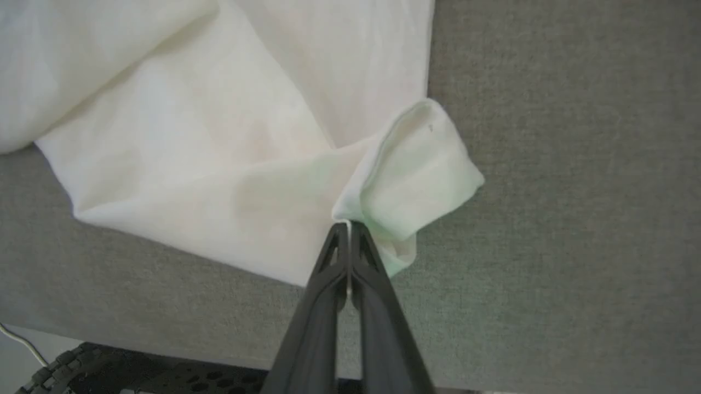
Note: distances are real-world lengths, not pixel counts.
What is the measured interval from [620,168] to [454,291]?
88mm

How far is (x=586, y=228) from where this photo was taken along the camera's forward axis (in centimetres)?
11.6

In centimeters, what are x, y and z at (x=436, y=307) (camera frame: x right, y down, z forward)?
(4.3, 5.3, 13.0)

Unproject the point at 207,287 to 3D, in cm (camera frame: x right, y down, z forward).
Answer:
(-7.1, 4.6, 13.8)

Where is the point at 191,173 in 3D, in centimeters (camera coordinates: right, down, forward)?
(-7.3, -1.1, 12.9)

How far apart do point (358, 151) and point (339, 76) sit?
0.036 m

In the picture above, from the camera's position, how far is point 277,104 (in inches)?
4.80

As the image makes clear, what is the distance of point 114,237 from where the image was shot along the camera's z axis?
144 mm

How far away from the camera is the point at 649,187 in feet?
0.361

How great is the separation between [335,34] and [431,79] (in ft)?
0.152

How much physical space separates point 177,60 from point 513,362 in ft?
0.713

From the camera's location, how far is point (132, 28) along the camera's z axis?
0.123 metres

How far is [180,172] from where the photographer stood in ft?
0.426

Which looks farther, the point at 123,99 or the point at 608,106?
the point at 123,99

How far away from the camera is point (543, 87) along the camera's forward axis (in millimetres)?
109

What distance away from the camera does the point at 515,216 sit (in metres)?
0.119

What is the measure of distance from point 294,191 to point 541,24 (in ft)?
0.417

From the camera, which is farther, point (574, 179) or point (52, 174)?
point (52, 174)

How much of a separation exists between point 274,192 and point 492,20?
0.393 ft

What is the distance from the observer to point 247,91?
0.409 feet

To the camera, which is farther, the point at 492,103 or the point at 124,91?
the point at 124,91
